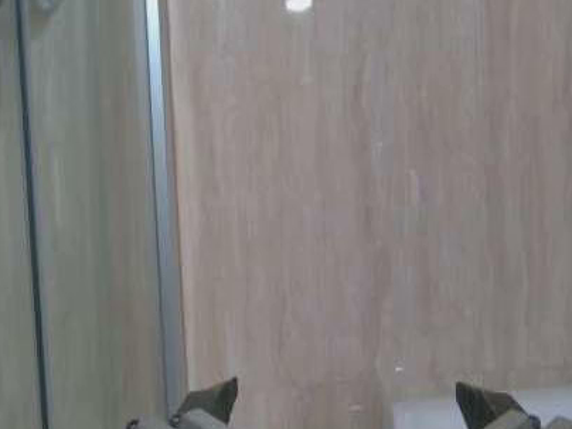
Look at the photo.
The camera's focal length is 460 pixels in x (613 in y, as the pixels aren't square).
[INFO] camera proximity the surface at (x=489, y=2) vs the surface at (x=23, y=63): the surface at (x=23, y=63)
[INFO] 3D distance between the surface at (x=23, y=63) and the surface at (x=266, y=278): 473 millimetres
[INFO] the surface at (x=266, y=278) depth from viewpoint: 874 millimetres
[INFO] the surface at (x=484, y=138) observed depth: 846 millimetres
